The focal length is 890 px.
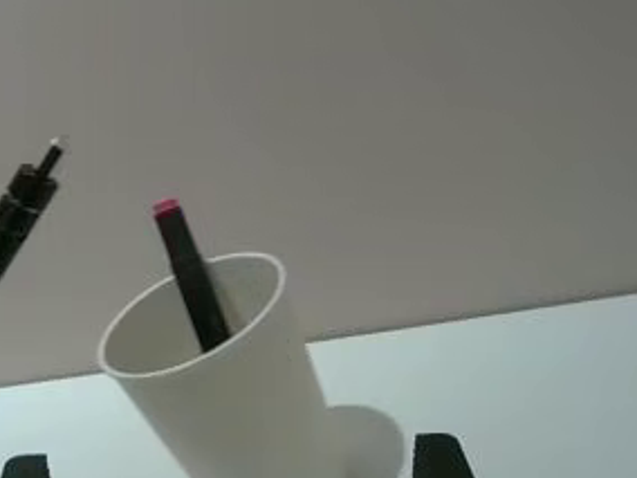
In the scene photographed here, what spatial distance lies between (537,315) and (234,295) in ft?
0.558

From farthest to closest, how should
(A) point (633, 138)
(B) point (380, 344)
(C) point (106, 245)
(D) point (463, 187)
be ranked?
(C) point (106, 245) > (B) point (380, 344) > (D) point (463, 187) > (A) point (633, 138)

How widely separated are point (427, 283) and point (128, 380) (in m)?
0.213

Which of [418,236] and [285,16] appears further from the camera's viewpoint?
[418,236]

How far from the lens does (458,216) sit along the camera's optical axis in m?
0.483

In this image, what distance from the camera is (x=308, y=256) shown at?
1.716 ft

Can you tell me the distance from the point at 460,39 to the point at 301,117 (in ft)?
0.309

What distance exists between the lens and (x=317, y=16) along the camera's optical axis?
441mm

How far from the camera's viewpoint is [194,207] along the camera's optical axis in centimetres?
52.6

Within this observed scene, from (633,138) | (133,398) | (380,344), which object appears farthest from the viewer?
(380,344)

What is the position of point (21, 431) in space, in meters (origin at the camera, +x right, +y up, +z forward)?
(-0.203, -0.132, 0.587)

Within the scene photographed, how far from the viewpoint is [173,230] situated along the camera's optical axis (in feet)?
1.348

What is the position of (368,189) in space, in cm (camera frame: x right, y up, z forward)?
(2.7, 2.7, 48.8)

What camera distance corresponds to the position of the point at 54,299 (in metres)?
0.599

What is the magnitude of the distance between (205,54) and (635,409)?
0.271 meters

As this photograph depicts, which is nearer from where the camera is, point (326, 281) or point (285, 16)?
point (285, 16)

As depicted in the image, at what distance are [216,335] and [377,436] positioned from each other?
4.01 inches

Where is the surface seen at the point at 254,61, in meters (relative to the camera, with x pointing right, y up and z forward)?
(-0.034, 0.093, 0.463)

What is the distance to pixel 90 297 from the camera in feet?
1.936

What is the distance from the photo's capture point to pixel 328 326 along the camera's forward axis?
0.547 m

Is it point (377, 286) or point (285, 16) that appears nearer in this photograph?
point (285, 16)

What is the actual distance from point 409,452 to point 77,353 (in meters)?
0.287

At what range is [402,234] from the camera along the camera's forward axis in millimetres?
497
